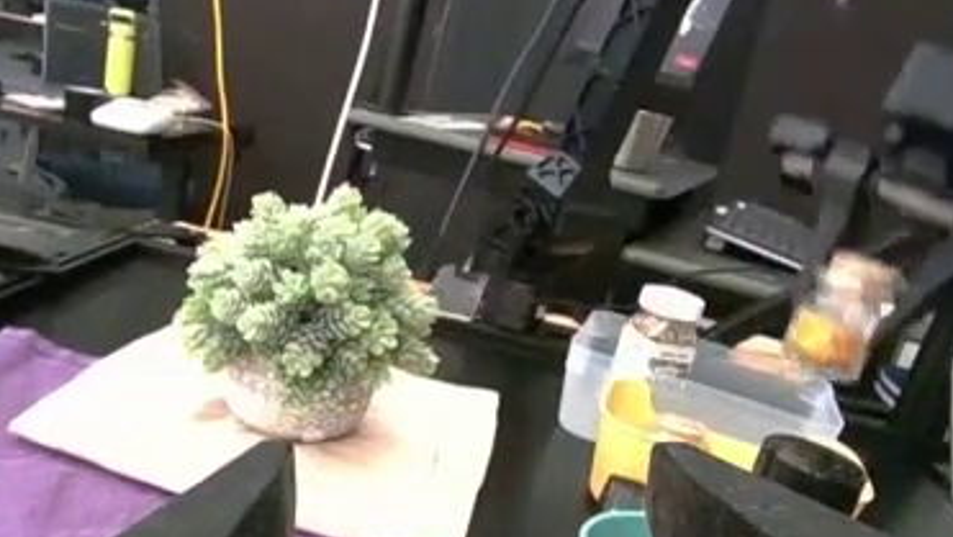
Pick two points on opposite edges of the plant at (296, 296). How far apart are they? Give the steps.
Real size ≈ 13.1 cm
Edges: (182, 328), (408, 266)
Apparent size = √((408 − 182)² + (328 − 266)²) = 234 px
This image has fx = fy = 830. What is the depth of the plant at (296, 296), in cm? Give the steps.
Depth = focal length × real size ÷ apparent size = 830 × 13.1 ÷ 234 = 46.5 cm
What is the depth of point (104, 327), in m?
0.62
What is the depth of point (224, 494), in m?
0.09
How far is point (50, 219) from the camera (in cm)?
329.9
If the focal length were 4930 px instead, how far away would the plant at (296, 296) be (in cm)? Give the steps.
Depth = focal length × real size ÷ apparent size = 4930 × 13.1 ÷ 234 = 276.0 cm
